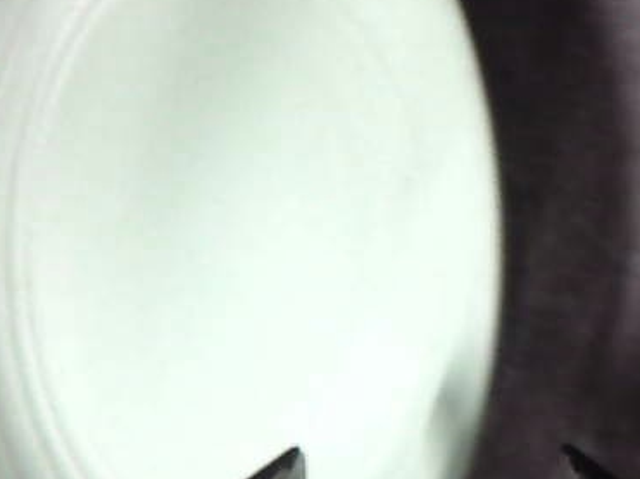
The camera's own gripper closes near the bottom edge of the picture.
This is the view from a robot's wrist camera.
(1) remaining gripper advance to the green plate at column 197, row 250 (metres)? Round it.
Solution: About 0.07 m, forward only.
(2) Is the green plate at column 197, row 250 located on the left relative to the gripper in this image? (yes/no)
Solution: Yes
